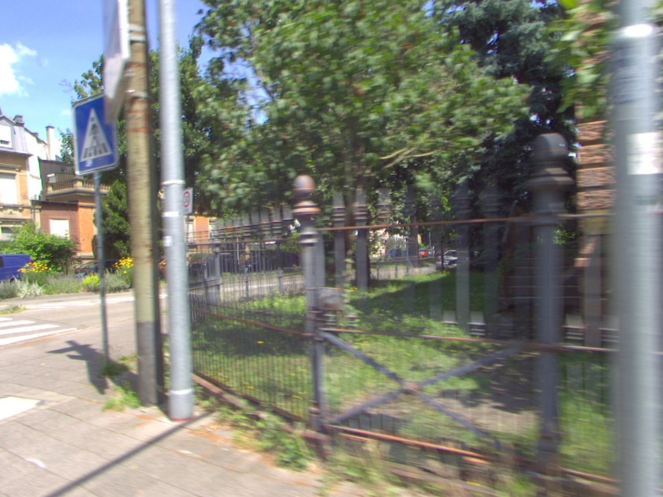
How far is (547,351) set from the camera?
17.9 feet

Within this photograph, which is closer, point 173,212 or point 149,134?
point 173,212

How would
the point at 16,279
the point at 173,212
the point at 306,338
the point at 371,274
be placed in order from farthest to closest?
1. the point at 16,279
2. the point at 371,274
3. the point at 306,338
4. the point at 173,212

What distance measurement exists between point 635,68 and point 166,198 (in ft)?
10.0

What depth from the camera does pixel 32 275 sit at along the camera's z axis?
19878 mm

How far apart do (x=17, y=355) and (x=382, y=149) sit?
6031 mm

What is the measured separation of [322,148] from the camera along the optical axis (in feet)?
15.7

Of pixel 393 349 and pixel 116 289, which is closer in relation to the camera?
pixel 393 349

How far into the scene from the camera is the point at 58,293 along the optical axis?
1985 centimetres

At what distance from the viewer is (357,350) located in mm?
5208

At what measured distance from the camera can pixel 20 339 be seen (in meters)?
9.07

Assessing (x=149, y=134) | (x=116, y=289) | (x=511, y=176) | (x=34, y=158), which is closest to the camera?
(x=149, y=134)

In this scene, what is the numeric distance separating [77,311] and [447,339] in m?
10.5

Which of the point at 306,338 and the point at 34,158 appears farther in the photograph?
the point at 34,158

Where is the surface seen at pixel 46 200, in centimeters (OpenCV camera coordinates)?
(-2126, -344, 3626)

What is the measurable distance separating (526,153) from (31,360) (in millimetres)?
14884

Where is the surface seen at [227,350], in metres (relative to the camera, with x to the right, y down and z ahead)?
(-1.15, 1.08, 5.43)

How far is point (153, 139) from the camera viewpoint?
4298 millimetres

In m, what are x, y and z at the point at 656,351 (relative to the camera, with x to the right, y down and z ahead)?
(3.22, 0.99, 5.23)

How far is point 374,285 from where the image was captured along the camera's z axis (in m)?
13.4

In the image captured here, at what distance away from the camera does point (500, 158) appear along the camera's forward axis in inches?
643

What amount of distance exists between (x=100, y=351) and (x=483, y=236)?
14384 millimetres

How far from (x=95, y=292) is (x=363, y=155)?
18.6m
